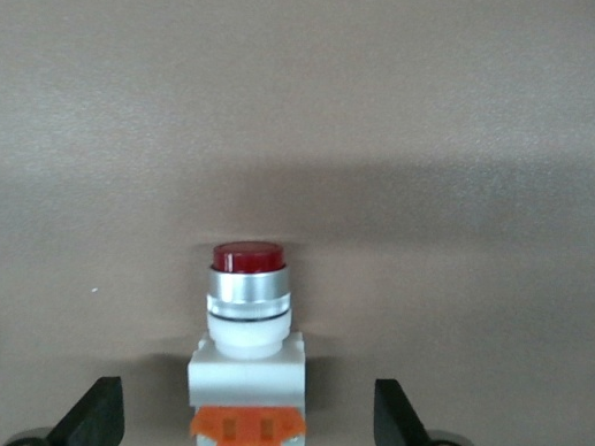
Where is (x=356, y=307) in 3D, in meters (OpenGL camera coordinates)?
(0.022, -0.031, -0.166)

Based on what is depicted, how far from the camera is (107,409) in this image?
0.445 feet

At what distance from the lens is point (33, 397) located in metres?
0.162

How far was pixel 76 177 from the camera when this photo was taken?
15.4 cm

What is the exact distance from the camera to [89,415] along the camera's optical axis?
0.401 ft

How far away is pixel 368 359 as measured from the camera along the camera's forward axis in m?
0.169

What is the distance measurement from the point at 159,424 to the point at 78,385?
0.034 m

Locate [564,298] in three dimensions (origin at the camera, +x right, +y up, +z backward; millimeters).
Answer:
(100, -28, -170)

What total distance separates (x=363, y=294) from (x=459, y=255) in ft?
0.125

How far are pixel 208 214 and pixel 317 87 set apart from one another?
0.058m

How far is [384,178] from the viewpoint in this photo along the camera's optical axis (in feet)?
0.526

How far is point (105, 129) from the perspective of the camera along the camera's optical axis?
6.00 inches

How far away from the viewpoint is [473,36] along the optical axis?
156 millimetres

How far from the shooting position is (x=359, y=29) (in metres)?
0.154

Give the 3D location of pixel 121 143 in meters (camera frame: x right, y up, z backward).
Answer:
(-0.061, 0.028, -0.153)

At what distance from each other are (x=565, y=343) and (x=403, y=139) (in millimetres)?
100

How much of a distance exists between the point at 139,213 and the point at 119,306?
0.117ft

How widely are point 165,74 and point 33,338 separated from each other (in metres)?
0.108
